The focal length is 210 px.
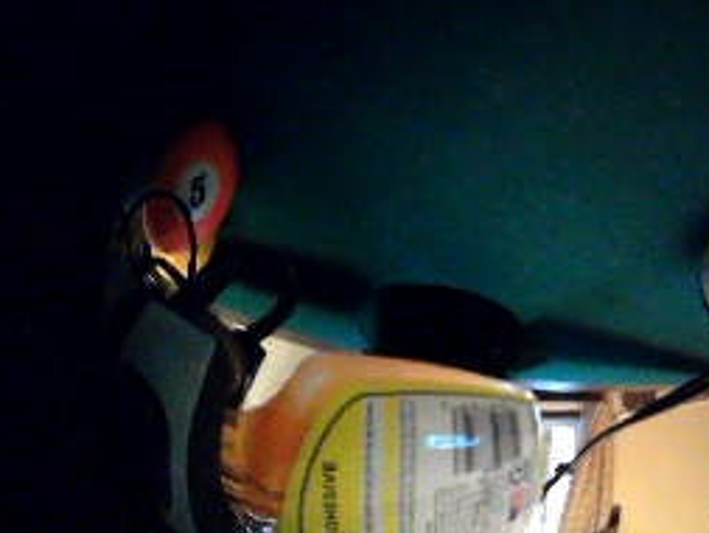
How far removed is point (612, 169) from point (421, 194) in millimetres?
72

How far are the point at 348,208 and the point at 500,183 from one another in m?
0.068

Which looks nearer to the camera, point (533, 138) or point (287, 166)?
point (533, 138)

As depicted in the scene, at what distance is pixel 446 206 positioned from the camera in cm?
7.9

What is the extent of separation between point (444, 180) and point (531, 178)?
3.1 cm

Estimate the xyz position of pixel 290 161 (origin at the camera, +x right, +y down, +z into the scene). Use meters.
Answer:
(-0.033, -0.048, 0.097)

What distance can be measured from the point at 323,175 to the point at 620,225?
128 mm

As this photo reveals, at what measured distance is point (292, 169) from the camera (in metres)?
0.101

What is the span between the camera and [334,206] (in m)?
0.108

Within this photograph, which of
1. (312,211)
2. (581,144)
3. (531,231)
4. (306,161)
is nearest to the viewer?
(581,144)

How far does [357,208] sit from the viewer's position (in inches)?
4.05

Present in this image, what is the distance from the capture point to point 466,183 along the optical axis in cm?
6.7

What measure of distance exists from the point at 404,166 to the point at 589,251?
0.288ft

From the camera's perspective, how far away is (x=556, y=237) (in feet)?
0.197

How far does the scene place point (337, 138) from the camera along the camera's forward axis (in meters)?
0.079

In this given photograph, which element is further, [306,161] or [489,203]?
[306,161]

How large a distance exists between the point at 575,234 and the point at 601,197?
20 mm

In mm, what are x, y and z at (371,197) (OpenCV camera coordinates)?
(6, -30, 94)

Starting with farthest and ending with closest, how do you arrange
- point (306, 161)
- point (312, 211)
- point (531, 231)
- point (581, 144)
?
point (312, 211) → point (306, 161) → point (531, 231) → point (581, 144)

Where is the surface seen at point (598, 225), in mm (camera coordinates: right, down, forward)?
(88, -21, 44)

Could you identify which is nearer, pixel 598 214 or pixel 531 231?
pixel 598 214

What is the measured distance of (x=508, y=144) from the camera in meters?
0.049

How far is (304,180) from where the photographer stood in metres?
0.103
